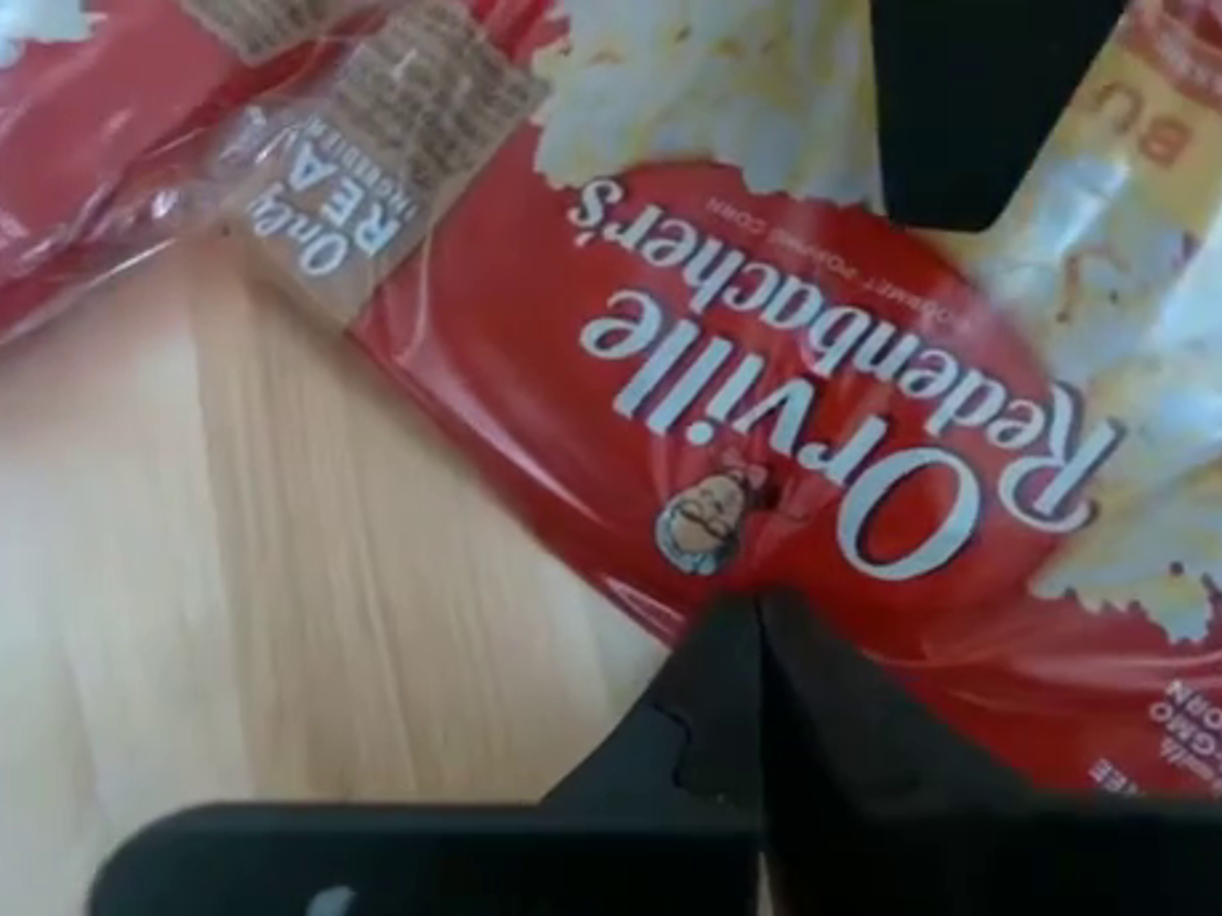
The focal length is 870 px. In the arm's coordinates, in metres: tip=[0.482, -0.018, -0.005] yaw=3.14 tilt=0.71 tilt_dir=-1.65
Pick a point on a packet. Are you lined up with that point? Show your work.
Packet: pixel (1079, 435)
Where the gripper would land, going straight down: (737, 628)
Offset right in the image ≈ 0.047 m
Offset up in the image ≈ 0.026 m
Image right, in the arm's axes = (cos(yaw), sin(yaw)) = (cos(3.14), sin(3.14)) = (-1.000, 0.002)
Image up, in the arm's axes = (-sin(yaw), cos(yaw)) = (-0.002, -1.000)
Move = offset right × image right + offset up × image up = 0.047 × (-1.000, 0.002) + 0.026 × (-0.002, -1.000) = (-0.047, -0.026) m
Target = tip + move = (0.482, -0.018) + (-0.047, -0.026) = (0.435, -0.044) m
Length of the move = √((-0.047)² + (-0.026)²) = 0.054 m
Lined up (within 0.02 m)? 0.054 ≥ 0.02, so no
